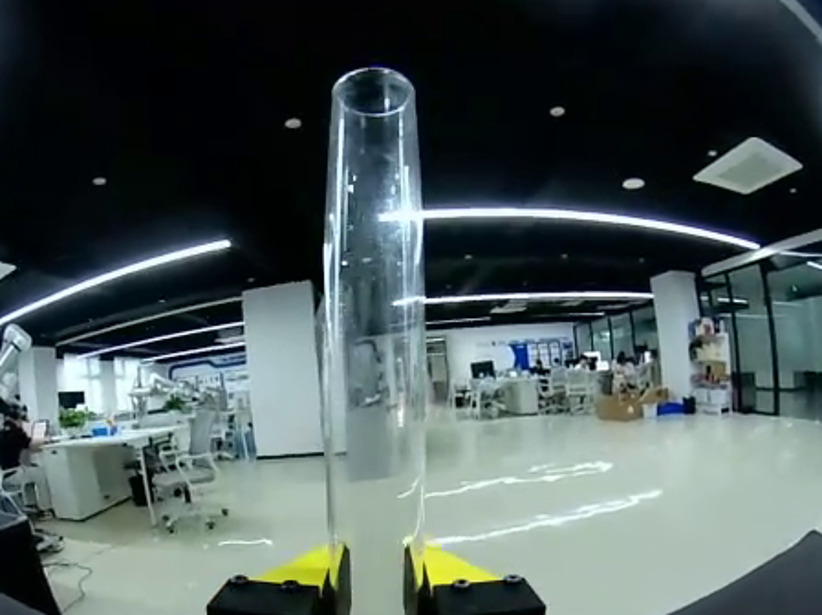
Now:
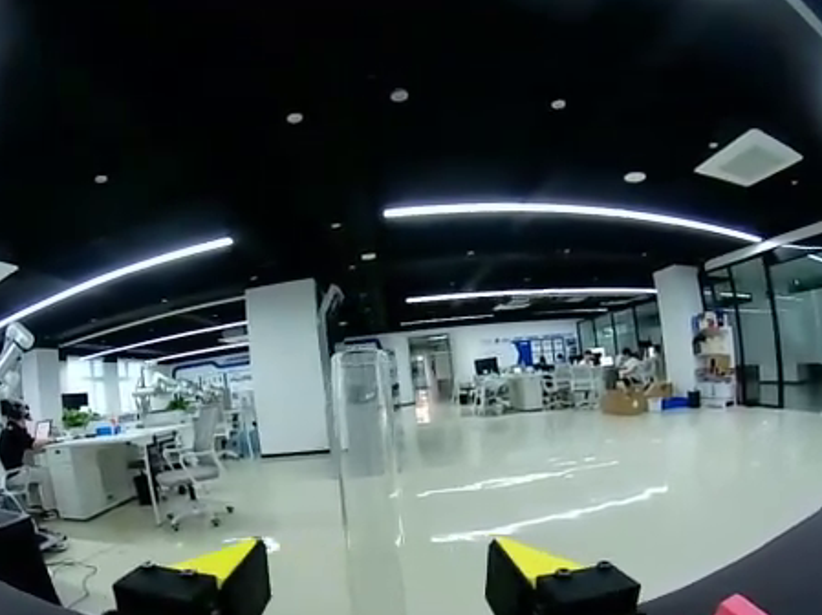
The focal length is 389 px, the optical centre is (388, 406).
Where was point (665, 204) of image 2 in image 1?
[663, 210]
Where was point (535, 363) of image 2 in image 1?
[531, 366]
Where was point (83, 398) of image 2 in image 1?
[79, 396]
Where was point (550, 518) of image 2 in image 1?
[542, 525]
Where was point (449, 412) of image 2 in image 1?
[444, 415]
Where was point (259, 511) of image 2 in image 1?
[253, 513]
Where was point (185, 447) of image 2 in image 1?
[181, 449]
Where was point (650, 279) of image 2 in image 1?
[647, 283]
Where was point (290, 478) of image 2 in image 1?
[285, 480]
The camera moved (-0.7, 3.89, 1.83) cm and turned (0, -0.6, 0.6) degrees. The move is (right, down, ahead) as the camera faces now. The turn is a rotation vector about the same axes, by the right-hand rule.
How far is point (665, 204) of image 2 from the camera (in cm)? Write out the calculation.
Match in image 1: (663, 210)
Lens distortion: too large to triangulate
Depth: about 321.5 cm
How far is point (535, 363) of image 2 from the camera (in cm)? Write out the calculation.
Match in image 1: (531, 366)
Lens distortion: too large to triangulate
Depth: about 579.6 cm
